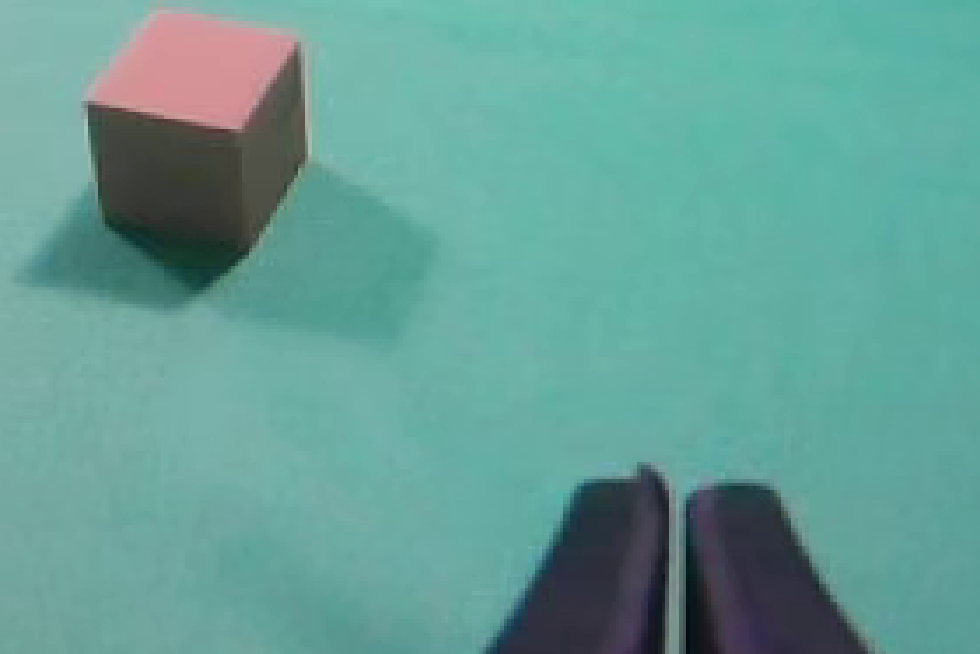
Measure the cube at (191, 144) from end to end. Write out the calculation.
Real size: about 4.4 cm
Endpoints: (174, 234), (217, 18)
Size in the image = sqrt((217 - 174)^2 + (234 - 18)^2) = 220 px
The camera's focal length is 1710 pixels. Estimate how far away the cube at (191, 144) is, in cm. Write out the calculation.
Depth = focal length * real size / size in the image = 1710 * 4.4 / 220 = 34.2 cm
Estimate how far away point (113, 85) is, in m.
0.32
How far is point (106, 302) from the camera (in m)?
0.32
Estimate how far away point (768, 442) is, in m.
0.30
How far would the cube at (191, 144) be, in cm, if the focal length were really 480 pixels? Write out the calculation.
Depth = focal length * real size / size in the image = 480 * 4.4 / 220 = 9.6 cm
